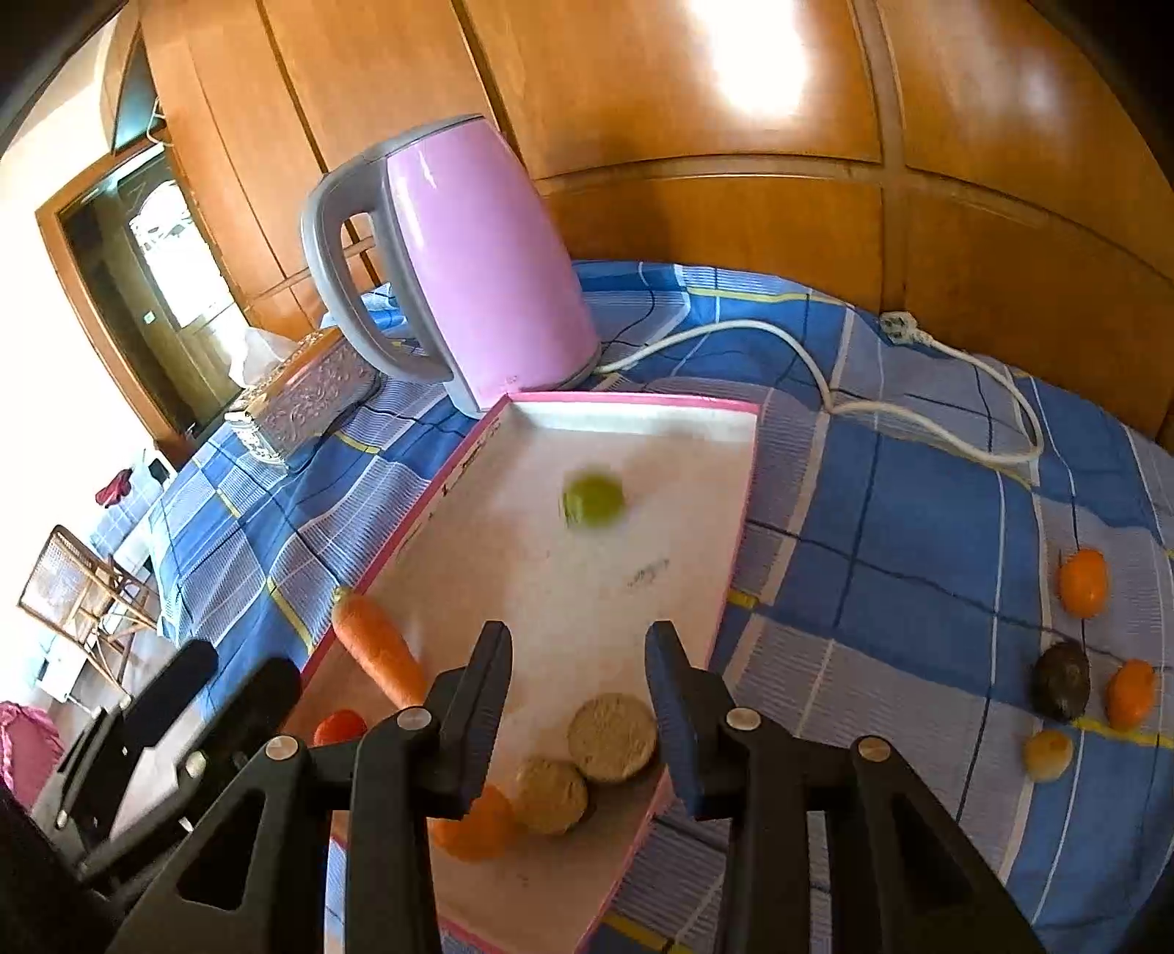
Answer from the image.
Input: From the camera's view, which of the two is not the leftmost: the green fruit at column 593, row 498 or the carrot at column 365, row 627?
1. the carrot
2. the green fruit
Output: 2.
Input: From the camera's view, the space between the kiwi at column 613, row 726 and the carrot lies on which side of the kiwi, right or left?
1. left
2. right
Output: 1.
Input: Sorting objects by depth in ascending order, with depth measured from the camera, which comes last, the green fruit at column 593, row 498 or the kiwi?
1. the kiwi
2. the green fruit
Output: 2.
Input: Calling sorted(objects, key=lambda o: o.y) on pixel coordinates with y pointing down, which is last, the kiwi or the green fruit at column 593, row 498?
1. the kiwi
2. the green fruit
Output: 1.
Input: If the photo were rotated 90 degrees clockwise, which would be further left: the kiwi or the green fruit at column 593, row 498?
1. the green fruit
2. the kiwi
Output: 2.
